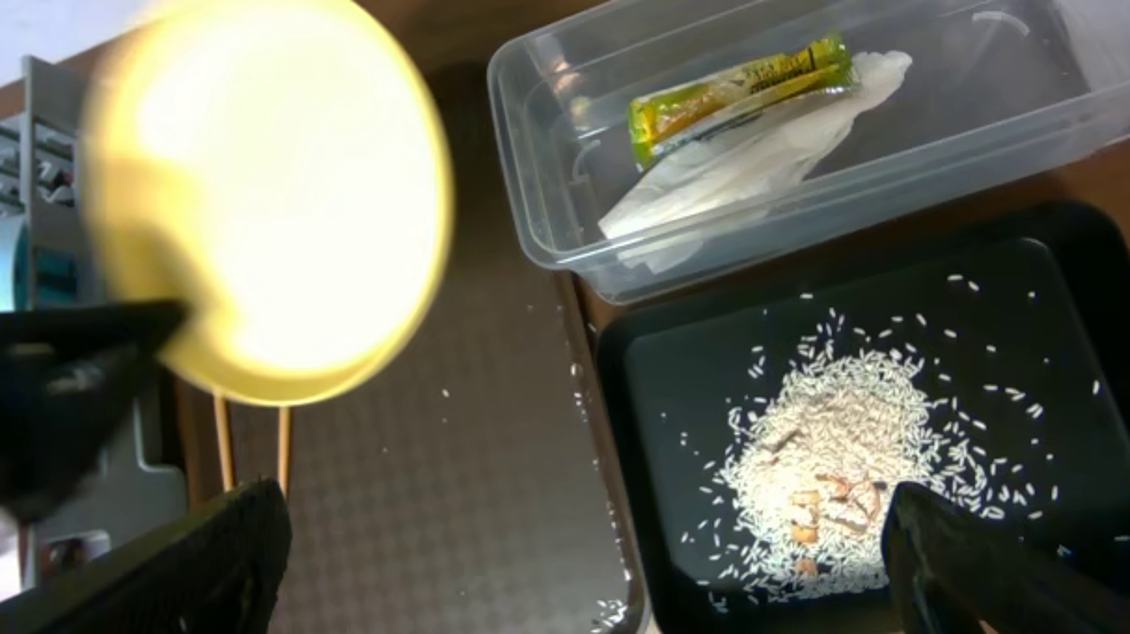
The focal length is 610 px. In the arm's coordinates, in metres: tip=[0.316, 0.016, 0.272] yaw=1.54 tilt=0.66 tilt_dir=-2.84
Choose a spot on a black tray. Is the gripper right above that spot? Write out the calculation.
Black tray: at (1074, 336)
Going straight down, the gripper lands at: (696, 457)
Gap right in the image ~ 0.203 m
Gap up in the image ~ 0.065 m
Image right, in the arm's axes = (cos(yaw), sin(yaw)) = (cos(1.54), sin(1.54)) = (0.031, 1.000)
Image up, in the arm's axes = (-sin(yaw), cos(yaw)) = (-1.000, 0.031)
Move = gap right * image right + gap up * image up = 0.203 * (0.031, 1.000) + 0.065 * (-1.000, 0.031) = (-0.059, 0.205) m
Target = tip + move = (0.316, 0.016) + (-0.059, 0.205) = (0.257, 0.221) m
Distance to move = sqrt((-0.059)**2 + 0.205**2) = 0.213 m
Lined up (within 0.02 m)? 0.213 >= 0.02, so no
